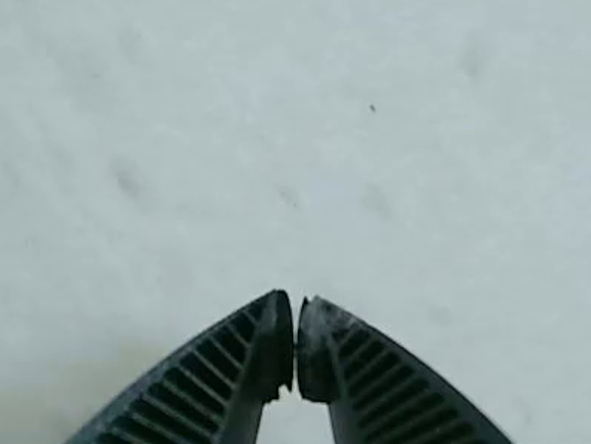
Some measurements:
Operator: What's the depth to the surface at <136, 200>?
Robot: 20.0 centimeters
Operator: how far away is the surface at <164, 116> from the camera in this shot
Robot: 20.9 centimeters
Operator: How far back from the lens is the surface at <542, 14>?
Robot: 22.6 centimeters
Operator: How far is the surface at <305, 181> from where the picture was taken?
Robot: 20.4 centimeters
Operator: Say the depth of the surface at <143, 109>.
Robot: 21.0 centimeters
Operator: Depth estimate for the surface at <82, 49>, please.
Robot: 21.5 centimeters
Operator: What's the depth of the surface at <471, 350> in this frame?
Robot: 18.9 centimeters
